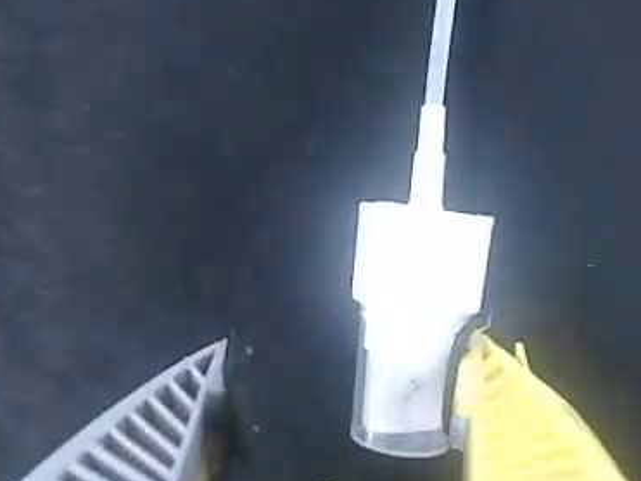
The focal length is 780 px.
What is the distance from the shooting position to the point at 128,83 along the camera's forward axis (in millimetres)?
149

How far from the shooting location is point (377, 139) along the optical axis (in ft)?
0.484

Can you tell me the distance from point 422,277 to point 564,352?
0.037 meters

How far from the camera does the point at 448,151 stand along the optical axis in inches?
5.81

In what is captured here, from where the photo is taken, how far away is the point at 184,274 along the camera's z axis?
148 mm

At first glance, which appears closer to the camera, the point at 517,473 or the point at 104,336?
the point at 517,473

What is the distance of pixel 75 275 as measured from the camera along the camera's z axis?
0.486 feet

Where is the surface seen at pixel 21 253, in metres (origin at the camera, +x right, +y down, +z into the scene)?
(-0.056, 0.002, 0.148)

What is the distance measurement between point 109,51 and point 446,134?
6.5 centimetres

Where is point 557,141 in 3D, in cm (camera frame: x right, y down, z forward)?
(4.4, -1.8, 14.7)

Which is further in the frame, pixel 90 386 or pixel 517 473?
pixel 90 386

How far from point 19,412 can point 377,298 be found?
72mm

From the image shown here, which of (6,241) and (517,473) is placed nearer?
(517,473)

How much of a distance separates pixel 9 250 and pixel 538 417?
0.327ft

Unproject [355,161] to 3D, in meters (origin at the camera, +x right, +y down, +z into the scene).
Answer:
(0.006, -0.015, 0.148)

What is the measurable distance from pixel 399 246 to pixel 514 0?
0.054 m

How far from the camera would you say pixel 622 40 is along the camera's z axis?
5.80 inches

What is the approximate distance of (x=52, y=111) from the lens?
14.9 centimetres

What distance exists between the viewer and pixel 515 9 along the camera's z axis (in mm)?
148

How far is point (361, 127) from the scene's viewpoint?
0.148 m

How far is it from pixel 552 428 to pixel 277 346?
0.187 feet
